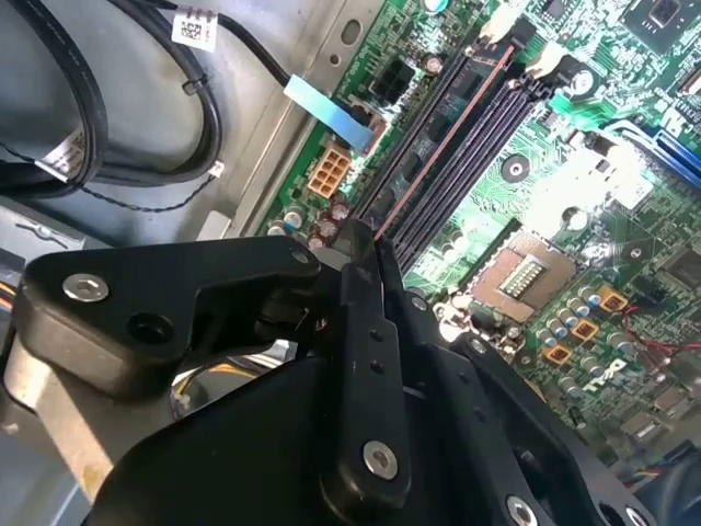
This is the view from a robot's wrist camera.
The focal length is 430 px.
please estimate depth for point [669, 453]
Roughly is fine. Answer: Point [669, 453] sits about 22 cm away.
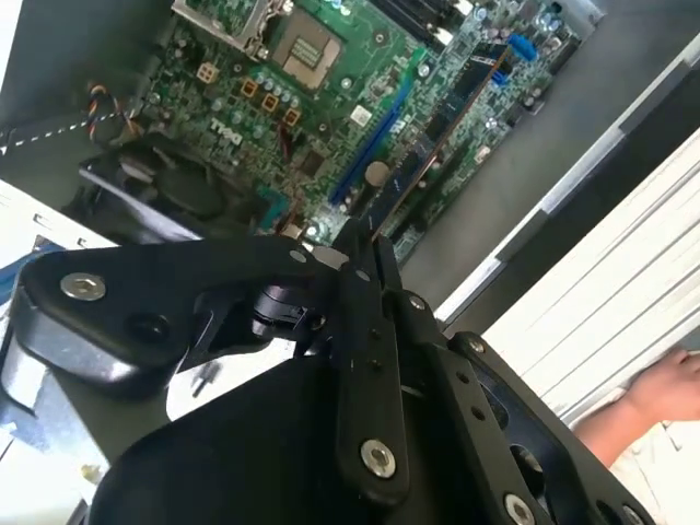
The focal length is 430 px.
please estimate depth for point [188, 41]
Roughly is fine. Answer: Point [188, 41] sits about 31 cm away.
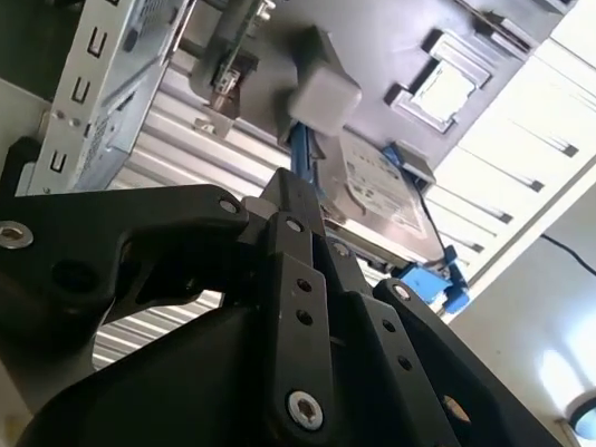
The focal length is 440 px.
please estimate depth for point [319, 219]
Roughly is fine. Answer: Point [319, 219] sits about 14 cm away.
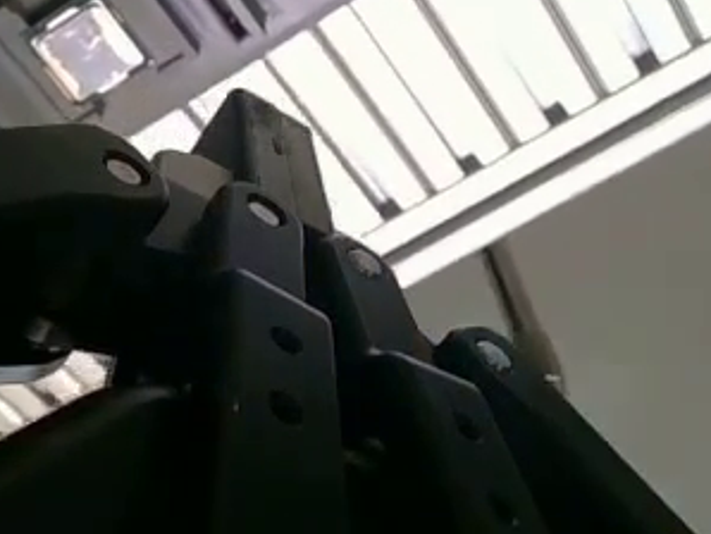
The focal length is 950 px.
please estimate depth for point [504, 420]
Roughly is fine. Answer: Point [504, 420] sits about 11 cm away.
